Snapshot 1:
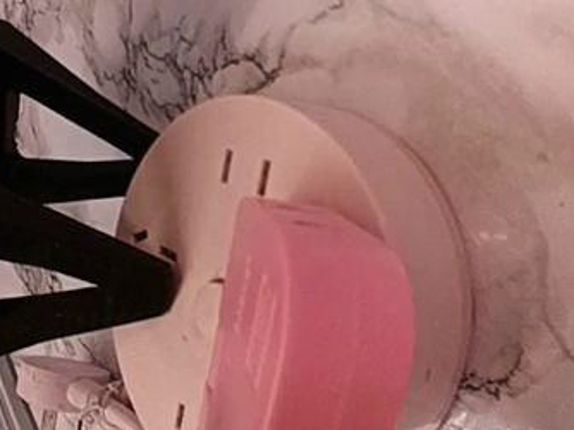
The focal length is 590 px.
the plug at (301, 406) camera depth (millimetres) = 69
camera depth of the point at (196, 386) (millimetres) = 140
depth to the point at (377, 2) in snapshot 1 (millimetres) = 140
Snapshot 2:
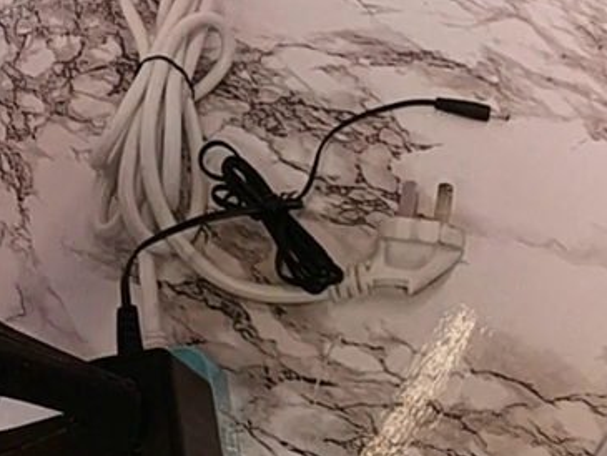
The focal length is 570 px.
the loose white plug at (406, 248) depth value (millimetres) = 211
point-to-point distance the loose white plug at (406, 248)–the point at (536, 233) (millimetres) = 69
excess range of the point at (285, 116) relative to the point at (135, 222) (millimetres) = 47
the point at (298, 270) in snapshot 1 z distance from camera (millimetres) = 75
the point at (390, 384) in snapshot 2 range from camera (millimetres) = 214
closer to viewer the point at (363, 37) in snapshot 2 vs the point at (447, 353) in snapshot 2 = point at (447, 353) in snapshot 2
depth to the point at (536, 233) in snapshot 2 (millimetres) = 238
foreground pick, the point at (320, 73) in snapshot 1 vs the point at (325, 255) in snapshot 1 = point at (325, 255) in snapshot 1
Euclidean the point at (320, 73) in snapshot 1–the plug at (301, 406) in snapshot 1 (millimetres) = 104
